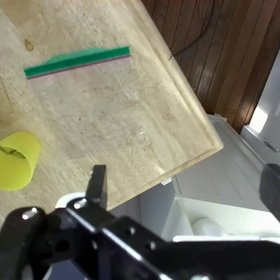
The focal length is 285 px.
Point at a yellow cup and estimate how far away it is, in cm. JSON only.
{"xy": [11, 167], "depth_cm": 46.2}
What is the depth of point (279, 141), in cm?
119.4
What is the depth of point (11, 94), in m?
0.458
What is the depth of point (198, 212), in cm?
64.9
